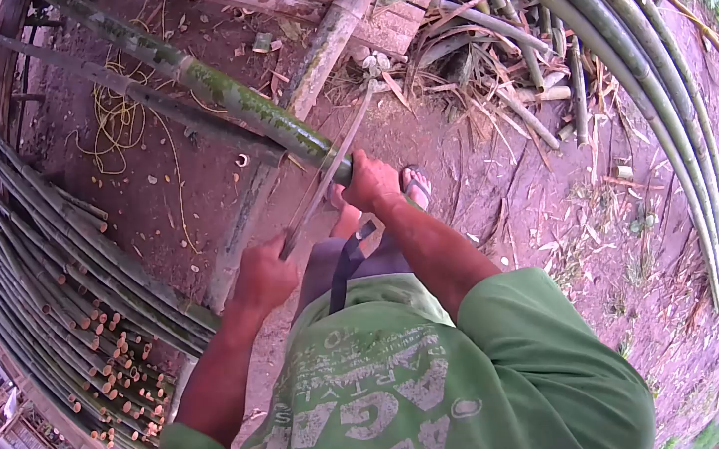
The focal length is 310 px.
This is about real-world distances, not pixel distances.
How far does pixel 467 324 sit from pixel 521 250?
1.168 m

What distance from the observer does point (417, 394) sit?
0.209 meters

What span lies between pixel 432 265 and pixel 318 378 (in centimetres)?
19.3

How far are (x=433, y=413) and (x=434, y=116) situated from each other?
1.079 m

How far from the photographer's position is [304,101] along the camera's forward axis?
51.5 centimetres

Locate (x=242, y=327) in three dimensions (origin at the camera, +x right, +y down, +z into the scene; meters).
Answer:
(-0.139, 0.126, 0.337)

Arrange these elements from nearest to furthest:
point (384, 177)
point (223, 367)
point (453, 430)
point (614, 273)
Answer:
point (453, 430) → point (223, 367) → point (384, 177) → point (614, 273)

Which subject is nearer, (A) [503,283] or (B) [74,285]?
(A) [503,283]

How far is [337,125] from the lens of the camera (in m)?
1.132

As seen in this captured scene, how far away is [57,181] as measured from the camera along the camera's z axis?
1.240 metres

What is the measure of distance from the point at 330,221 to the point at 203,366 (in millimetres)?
951

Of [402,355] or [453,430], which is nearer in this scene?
[453,430]

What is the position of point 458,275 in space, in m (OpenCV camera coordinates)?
(0.115, 0.058, 0.336)

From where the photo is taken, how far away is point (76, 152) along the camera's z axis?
47.93 inches

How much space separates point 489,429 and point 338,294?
0.347m

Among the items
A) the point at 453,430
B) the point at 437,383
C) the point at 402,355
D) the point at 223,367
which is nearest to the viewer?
the point at 453,430

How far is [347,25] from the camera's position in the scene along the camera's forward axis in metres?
0.453

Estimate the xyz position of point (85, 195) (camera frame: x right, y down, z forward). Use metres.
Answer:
(-1.624, -0.161, 1.272)

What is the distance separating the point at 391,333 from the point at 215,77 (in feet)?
1.551

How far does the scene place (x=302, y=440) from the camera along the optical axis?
0.187 m

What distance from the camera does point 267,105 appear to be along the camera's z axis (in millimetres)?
469

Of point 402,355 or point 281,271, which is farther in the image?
point 281,271

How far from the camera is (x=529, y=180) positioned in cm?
115.4
